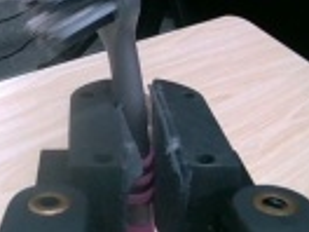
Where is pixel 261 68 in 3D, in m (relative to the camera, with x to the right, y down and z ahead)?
(0.117, -0.053, 0.588)

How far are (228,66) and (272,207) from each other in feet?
1.673

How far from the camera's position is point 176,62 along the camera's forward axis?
556 mm

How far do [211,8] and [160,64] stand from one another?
1007 mm

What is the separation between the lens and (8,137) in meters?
0.410

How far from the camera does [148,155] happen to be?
9.9 centimetres

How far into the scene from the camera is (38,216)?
0.224 ft

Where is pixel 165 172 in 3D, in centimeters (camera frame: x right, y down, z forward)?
(0.2, 1.0, 9.0)

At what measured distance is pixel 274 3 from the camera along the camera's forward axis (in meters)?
1.335

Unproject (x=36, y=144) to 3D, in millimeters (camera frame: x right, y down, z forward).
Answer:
(-98, 23, 413)

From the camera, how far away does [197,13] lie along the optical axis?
155.6cm

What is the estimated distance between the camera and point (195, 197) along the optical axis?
8.1 centimetres

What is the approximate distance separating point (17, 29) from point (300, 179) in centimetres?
141.3

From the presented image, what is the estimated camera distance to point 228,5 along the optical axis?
1.457m

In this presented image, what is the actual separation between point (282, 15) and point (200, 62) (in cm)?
83.6

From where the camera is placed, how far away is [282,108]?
543mm

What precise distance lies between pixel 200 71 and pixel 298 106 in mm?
107

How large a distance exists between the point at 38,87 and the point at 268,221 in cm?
41.5
